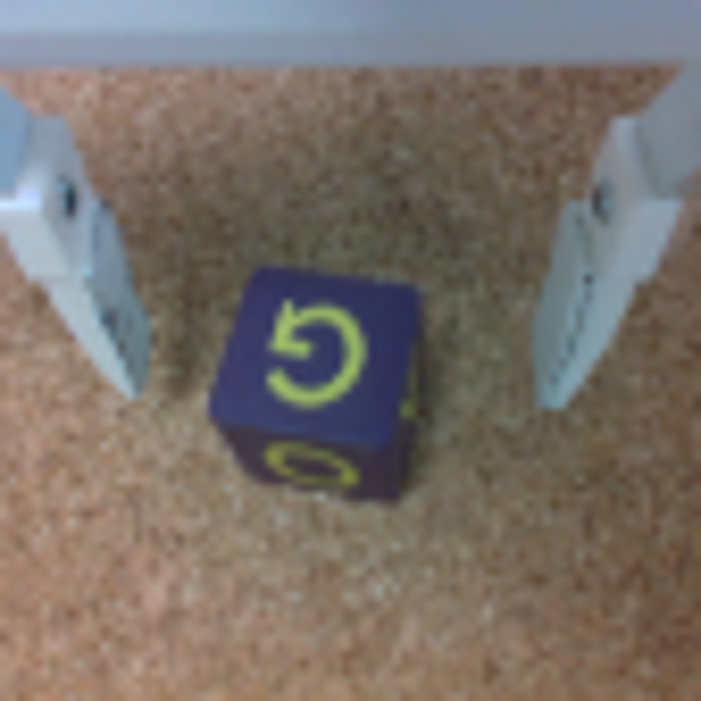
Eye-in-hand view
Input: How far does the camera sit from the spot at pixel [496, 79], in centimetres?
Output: 22.7
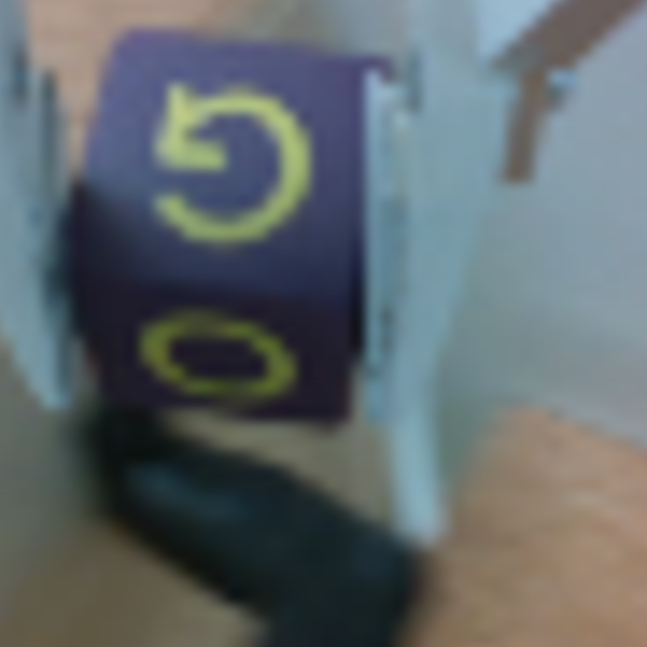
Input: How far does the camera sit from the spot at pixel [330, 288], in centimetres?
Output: 18.6
